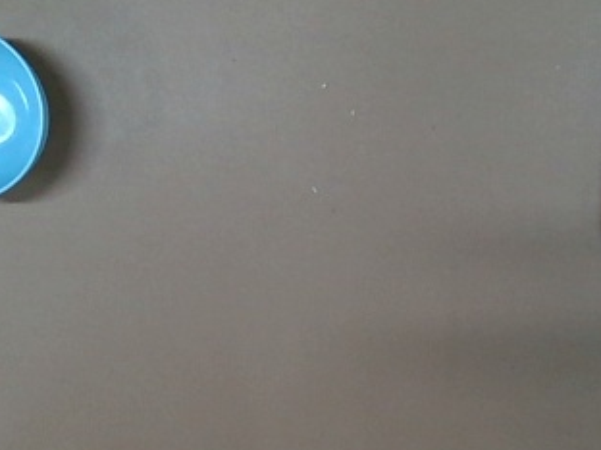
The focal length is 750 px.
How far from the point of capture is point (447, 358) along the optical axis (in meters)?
0.64

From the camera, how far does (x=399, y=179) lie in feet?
2.05

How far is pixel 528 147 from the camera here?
2.024 ft

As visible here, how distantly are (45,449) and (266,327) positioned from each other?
0.23 meters

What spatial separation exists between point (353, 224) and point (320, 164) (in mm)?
57

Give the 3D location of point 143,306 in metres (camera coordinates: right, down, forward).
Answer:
(-0.136, 0.071, 0.646)

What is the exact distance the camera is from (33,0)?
0.62 m

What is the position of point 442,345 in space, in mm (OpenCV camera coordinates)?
(122, 104, 637)

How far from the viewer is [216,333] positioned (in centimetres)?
64.6

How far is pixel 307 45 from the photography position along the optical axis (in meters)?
0.62

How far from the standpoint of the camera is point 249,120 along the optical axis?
0.63 meters

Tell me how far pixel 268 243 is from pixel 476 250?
175 mm

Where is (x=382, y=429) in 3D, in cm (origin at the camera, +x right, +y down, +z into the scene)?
(7.2, 18.1, 64.7)

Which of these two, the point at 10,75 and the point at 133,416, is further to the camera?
the point at 133,416

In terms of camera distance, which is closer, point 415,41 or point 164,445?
point 415,41

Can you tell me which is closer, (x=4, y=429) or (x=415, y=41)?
(x=415, y=41)

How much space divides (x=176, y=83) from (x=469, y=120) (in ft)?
0.80

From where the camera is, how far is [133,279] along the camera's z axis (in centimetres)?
64.4

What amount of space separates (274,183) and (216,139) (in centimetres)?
6.0

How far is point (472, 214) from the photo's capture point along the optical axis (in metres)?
0.62

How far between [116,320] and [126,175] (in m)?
0.13
